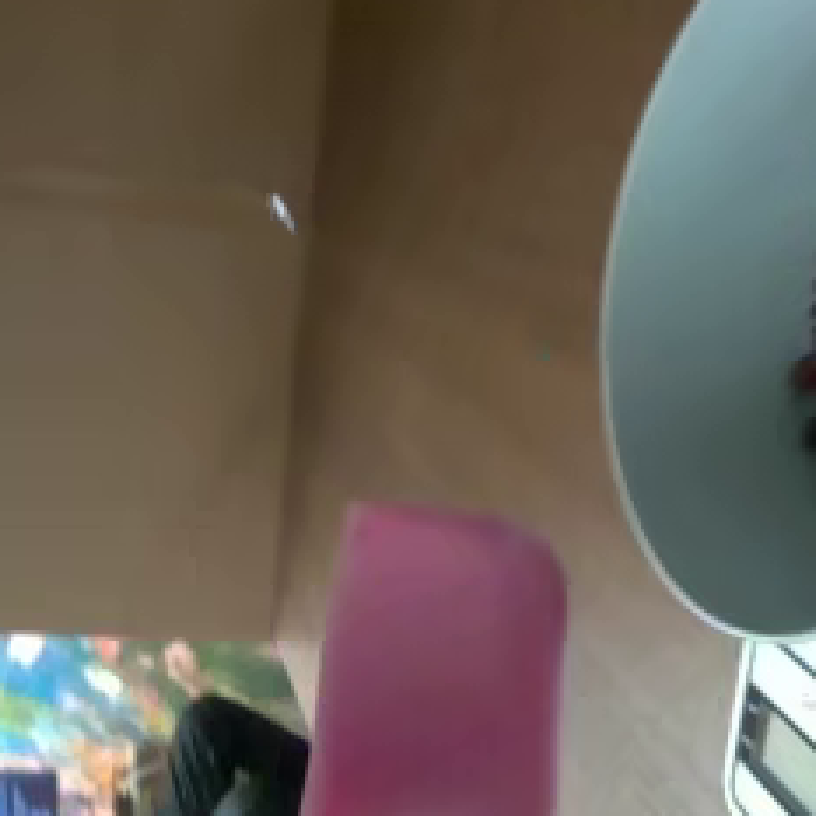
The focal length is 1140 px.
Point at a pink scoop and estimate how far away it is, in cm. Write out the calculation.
Pixel: (432, 789)
Opposite edges: (319, 696), (555, 730)
Size in the image = sqrt((555 - 319)**2 + (730 - 696)**2) = 238 px
Actual size ~ 2.4 cm
Distance from the camera = focal length * actual size / size in the image = 1140 * 2.4 / 238 = 11.5 cm
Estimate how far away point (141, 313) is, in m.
0.97
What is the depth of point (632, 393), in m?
0.24
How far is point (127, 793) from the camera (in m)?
2.63
